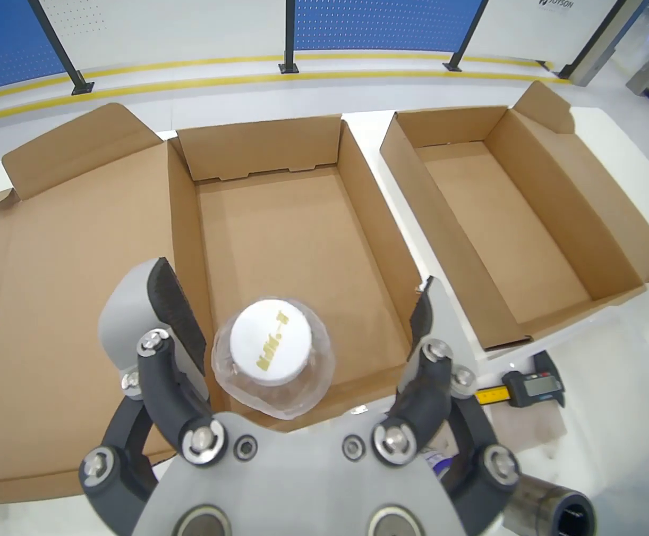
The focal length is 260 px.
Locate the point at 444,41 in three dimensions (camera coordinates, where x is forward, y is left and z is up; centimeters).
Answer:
(208.8, -101.8, 190.7)

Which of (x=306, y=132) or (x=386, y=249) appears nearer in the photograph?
(x=386, y=249)

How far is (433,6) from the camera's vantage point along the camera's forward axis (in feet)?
5.915

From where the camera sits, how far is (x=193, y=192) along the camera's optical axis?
1.020 ft

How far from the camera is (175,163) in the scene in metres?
0.282

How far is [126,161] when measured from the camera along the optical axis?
0.873ft

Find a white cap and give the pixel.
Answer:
(271, 341)

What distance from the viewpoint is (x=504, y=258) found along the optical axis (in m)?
0.355

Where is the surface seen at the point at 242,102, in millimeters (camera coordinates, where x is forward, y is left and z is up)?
(1668, 556, 1126)

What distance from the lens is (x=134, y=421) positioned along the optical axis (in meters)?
0.073

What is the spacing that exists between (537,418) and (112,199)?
0.512 m

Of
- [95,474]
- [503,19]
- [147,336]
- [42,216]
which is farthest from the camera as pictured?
[503,19]

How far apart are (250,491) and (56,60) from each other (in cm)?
261.9

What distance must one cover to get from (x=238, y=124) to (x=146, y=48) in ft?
6.971

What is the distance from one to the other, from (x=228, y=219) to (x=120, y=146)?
14.1 centimetres

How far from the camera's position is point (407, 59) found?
217.1cm

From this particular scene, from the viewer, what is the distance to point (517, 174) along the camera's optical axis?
0.413m

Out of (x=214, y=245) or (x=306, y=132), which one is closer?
(x=214, y=245)
